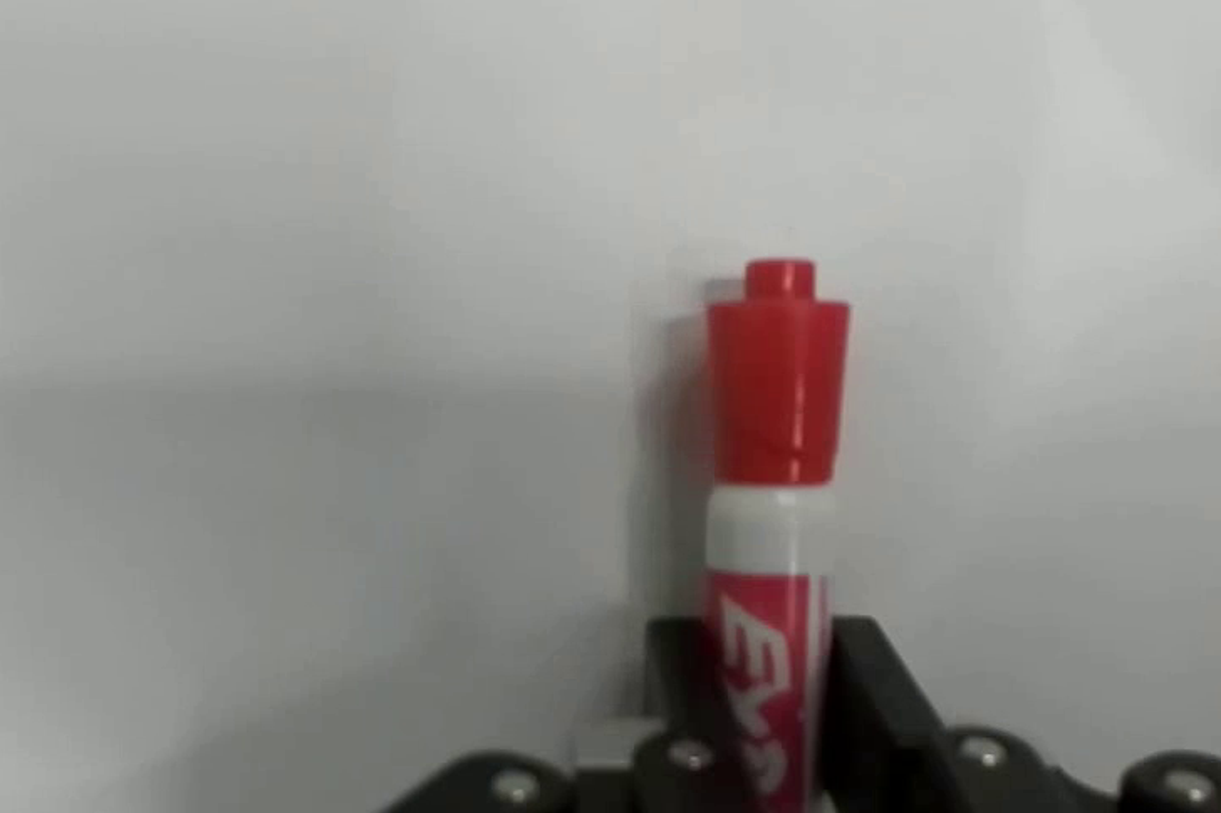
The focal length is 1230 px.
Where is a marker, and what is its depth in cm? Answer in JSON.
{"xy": [775, 332], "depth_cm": 15.1}
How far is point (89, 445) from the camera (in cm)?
17.4
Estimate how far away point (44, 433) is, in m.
0.174
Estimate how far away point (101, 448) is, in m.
0.174
